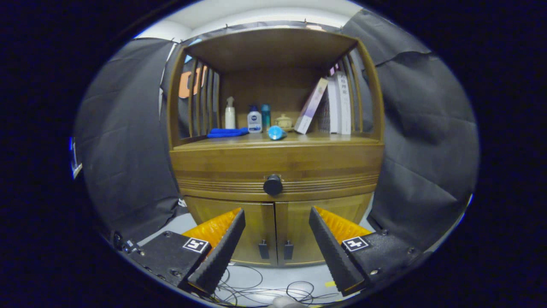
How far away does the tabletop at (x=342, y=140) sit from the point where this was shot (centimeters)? Somewhere near 28.7 cm.
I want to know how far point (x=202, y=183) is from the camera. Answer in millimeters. Approximately 292 mm.
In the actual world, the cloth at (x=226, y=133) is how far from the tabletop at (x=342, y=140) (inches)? Just about 15.1 in.
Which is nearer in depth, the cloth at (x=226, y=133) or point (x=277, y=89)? That would be the cloth at (x=226, y=133).
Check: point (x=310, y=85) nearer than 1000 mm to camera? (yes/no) yes
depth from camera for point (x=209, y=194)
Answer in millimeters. Point (x=209, y=194) sits about 298 mm away.
